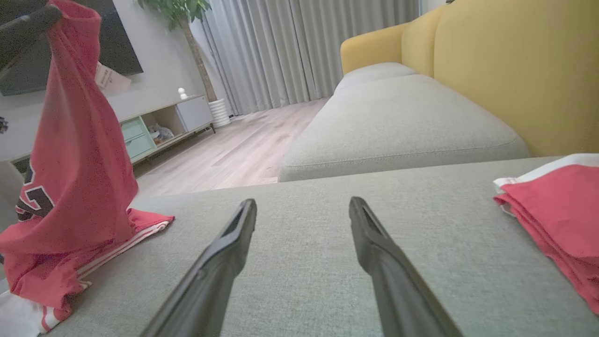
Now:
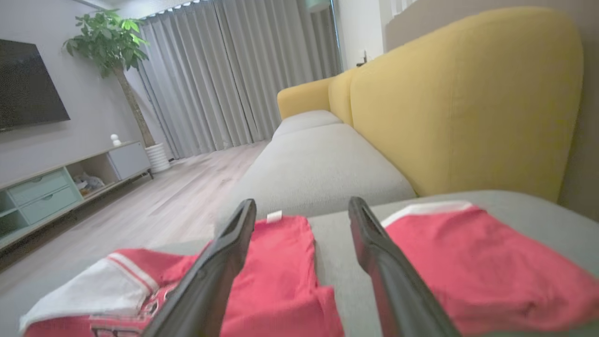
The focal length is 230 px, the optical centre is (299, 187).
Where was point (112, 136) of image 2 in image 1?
[179, 90]
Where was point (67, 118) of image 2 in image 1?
[141, 70]
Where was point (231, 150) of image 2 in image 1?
[288, 108]
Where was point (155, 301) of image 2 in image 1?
hidden
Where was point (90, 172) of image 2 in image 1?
[161, 122]
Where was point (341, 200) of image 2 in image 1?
[431, 154]
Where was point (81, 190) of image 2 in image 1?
[154, 139]
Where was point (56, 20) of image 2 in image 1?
out of view
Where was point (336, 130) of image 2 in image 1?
[415, 81]
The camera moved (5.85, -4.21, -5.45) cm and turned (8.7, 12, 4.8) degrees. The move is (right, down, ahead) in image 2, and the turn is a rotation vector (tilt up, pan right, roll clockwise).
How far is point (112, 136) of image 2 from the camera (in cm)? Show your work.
In image 1: (179, 90)
Lens distortion: small
Without the rotation = (179, 90) rotated by (-8.7, -12, -4.8) degrees = (110, 131)
Shift in y = 131 - 136 = -5 px, too small to triangulate
Depth by eye ≈ 253.7 cm
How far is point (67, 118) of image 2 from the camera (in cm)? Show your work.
In image 1: (141, 70)
Lens distortion: too large to triangulate
Depth by eye ≈ 213.1 cm
